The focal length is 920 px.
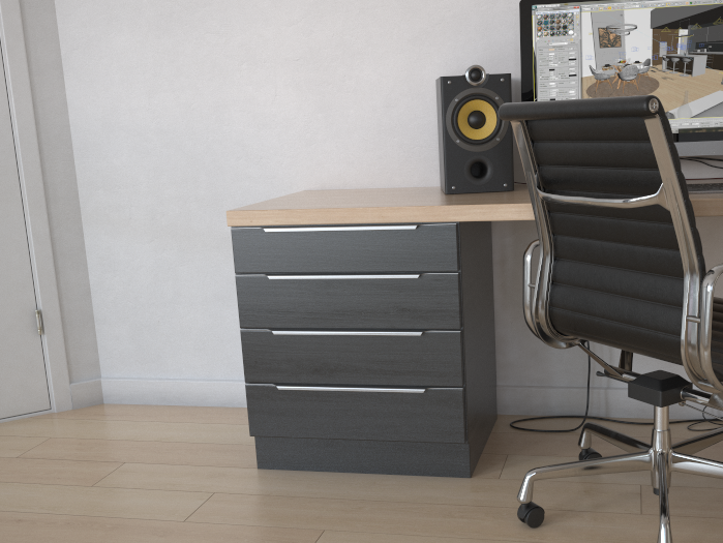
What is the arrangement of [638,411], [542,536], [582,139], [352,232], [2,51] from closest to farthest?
[582,139]
[542,536]
[352,232]
[638,411]
[2,51]

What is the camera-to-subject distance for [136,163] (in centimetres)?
320

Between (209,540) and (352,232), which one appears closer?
(209,540)

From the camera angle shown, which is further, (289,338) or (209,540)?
(289,338)

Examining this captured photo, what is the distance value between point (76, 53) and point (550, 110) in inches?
75.2

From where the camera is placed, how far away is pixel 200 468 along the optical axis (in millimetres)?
2689

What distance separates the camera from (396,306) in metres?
2.39

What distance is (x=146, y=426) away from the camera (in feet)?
10.2

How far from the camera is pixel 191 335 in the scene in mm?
3259

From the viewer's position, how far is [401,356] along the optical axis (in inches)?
95.1

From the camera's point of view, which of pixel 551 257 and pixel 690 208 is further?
pixel 551 257

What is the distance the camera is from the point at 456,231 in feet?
7.60

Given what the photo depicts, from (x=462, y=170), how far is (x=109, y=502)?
133 centimetres

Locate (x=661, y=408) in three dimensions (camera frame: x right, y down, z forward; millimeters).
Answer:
(701, 319, 2093)

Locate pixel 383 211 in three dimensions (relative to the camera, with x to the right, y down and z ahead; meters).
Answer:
(0.06, -0.15, 2.36)

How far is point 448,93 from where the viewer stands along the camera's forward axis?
2559 mm

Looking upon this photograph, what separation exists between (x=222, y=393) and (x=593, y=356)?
148 cm

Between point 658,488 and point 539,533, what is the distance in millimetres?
305

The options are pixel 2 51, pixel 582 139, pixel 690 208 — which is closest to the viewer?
pixel 690 208

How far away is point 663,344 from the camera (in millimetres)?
1875

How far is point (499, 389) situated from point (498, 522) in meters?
0.82

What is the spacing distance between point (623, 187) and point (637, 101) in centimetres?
24

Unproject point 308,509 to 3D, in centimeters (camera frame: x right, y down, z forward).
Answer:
(-13, 61, 235)
